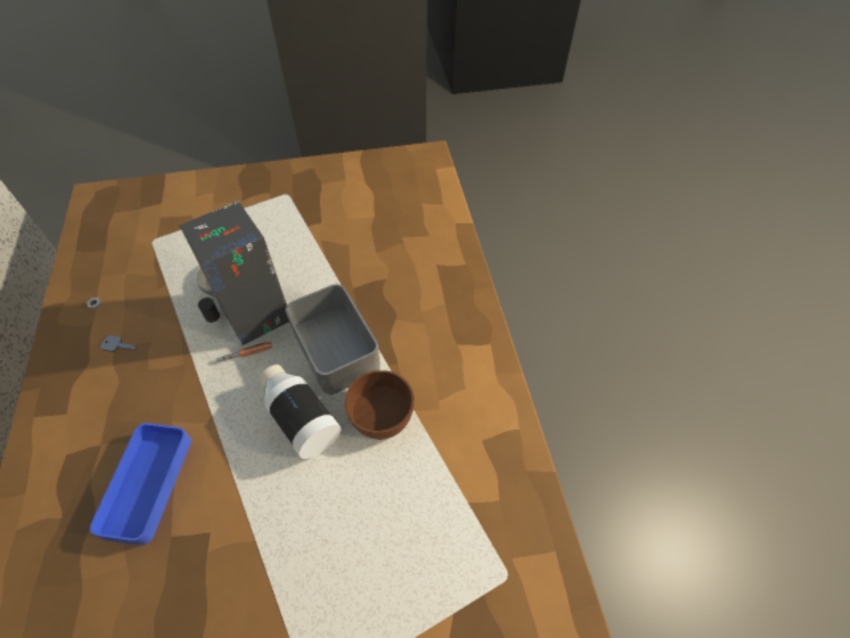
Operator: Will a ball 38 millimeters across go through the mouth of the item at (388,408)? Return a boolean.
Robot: true
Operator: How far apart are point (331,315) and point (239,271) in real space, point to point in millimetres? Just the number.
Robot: 158
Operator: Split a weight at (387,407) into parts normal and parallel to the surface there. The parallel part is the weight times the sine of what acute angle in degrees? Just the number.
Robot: 0
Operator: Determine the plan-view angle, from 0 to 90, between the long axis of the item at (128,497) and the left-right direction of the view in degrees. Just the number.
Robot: 82
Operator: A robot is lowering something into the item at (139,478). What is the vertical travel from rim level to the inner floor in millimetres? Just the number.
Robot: 19
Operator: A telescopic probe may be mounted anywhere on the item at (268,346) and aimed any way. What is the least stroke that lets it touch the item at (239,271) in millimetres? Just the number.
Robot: 9
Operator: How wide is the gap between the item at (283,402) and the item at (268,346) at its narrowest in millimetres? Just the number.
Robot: 51
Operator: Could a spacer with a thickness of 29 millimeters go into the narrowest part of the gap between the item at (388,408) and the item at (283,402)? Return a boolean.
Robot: false
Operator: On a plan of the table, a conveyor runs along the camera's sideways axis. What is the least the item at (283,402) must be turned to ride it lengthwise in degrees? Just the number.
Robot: 51
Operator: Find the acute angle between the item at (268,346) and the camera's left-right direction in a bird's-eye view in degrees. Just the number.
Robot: 20
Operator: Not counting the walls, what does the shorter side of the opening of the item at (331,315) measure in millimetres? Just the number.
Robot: 77
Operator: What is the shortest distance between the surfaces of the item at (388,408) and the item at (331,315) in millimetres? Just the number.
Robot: 10
